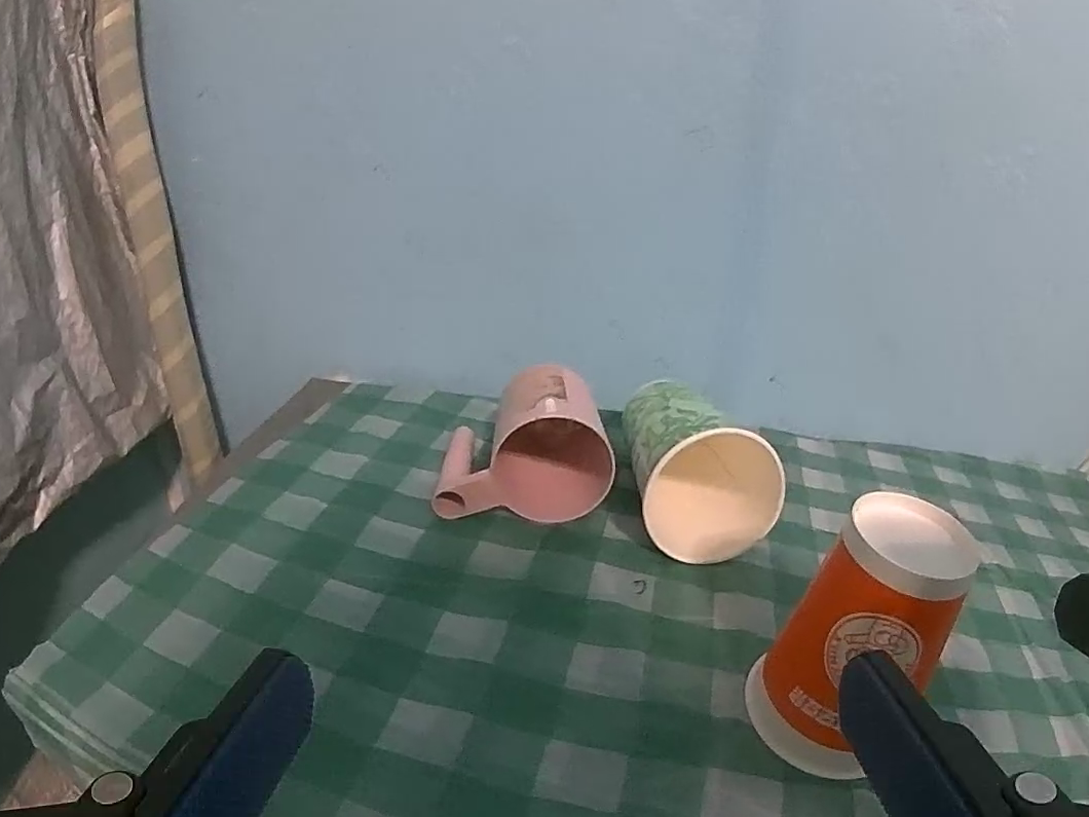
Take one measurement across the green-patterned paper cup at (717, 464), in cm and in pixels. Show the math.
Actual size ~ 8.1 cm
Endpoints: (638, 482), (775, 452)
Size in the image = sqrt((775 - 638)**2 + (482 - 452)**2) = 140 px
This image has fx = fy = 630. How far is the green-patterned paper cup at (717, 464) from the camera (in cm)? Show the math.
Distance = focal length * actual size / size in the image = 630 * 8.1 / 140 = 36.5 cm
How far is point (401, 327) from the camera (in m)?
0.529
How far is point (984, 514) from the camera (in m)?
0.451
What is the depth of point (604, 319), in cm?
50.9
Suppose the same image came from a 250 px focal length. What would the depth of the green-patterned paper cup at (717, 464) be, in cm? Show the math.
Distance = focal length * actual size / size in the image = 250 * 8.1 / 140 = 14.5 cm
